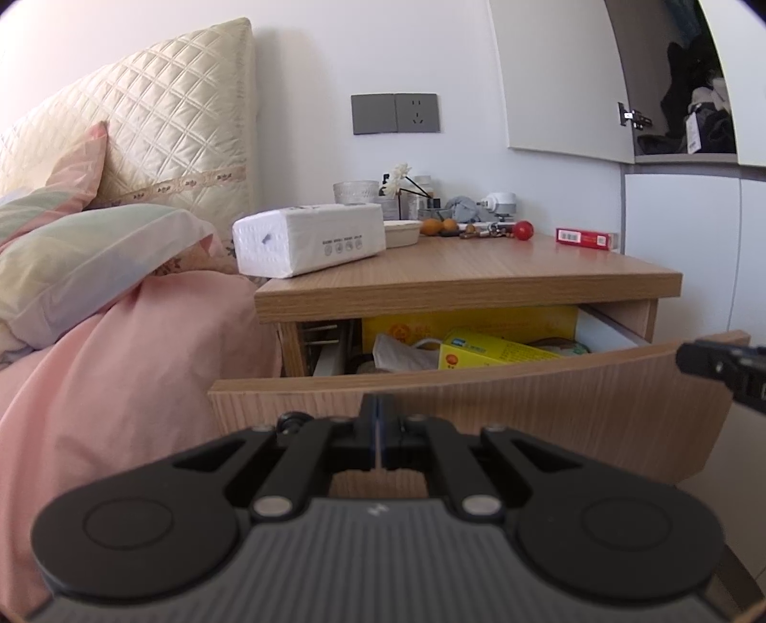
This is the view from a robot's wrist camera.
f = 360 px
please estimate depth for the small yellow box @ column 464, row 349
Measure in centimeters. Close to 29.6 centimeters.
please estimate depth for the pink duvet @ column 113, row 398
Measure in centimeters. Close to 18.3 centimeters.
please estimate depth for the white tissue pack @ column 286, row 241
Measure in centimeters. Close to 27.7 centimeters.
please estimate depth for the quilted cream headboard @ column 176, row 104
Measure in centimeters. Close to 44.9 centimeters.
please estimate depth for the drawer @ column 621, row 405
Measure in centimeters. Close to 16.3 centimeters.
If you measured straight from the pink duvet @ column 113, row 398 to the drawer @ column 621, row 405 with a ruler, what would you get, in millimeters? approx 316 millimeters
